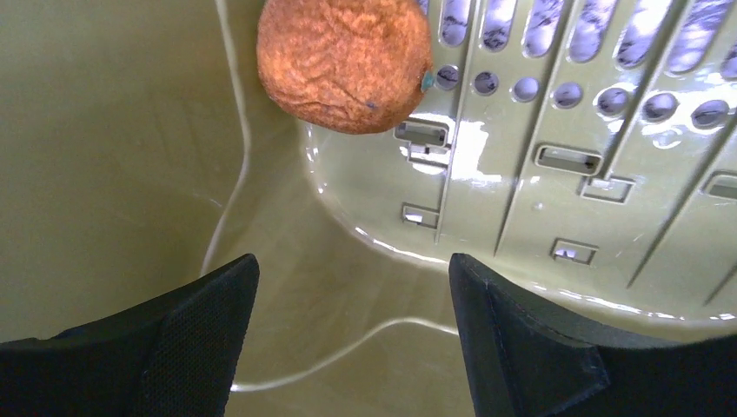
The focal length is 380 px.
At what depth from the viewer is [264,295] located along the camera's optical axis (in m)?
0.170

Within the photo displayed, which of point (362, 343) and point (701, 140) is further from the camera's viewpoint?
point (362, 343)

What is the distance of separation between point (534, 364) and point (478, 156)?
111 mm

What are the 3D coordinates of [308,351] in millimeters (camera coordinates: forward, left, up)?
(166, 28, -61)

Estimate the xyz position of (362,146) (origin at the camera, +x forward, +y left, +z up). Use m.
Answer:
(0.186, 0.004, 0.033)

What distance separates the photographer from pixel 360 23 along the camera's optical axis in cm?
11.7

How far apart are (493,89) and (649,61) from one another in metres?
0.052

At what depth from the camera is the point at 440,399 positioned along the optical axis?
16.0cm

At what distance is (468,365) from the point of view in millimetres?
124

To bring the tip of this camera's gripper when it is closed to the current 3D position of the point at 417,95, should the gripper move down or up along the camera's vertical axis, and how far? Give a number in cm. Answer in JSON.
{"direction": "up", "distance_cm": 6.0}

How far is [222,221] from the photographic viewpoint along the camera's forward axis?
16.0 centimetres

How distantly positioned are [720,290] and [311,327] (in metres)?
0.185

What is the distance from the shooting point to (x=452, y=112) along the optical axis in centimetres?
16.2

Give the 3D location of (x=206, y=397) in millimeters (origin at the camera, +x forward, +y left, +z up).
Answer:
(100, 44, -49)

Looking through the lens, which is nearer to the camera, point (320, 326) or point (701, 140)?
point (701, 140)

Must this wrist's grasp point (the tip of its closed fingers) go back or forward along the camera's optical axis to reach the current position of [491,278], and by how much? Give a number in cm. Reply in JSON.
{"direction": "back", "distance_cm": 3.8}

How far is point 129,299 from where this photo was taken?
126mm

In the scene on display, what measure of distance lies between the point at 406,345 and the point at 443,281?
0.143ft

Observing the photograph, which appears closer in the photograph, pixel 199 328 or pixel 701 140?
pixel 199 328

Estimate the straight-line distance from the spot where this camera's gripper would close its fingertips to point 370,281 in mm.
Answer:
55

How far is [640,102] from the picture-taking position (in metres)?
0.137

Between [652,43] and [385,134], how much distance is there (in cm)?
10.5

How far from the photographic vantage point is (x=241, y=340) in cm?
12.8

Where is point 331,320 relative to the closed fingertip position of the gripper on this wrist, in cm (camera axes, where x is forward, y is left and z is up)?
(3.1, 1.2, -3.3)

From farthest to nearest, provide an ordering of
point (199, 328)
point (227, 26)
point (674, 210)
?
point (674, 210) > point (227, 26) > point (199, 328)

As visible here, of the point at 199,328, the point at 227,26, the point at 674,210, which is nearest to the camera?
the point at 199,328

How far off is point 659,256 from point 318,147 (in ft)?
0.550
